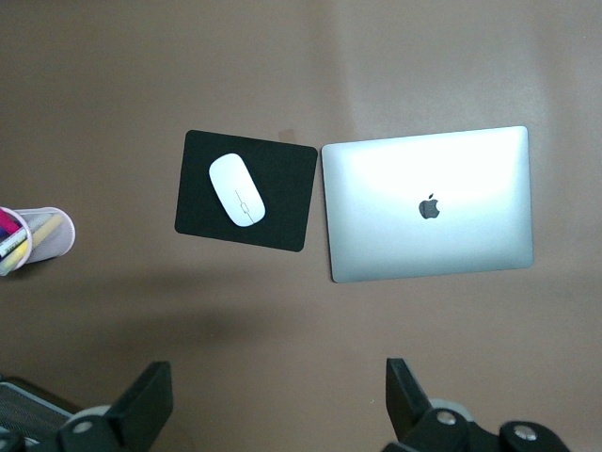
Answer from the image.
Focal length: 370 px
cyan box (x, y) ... not in view
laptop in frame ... yes
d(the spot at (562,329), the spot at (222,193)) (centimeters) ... 55.8
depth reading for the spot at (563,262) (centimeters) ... 54.6
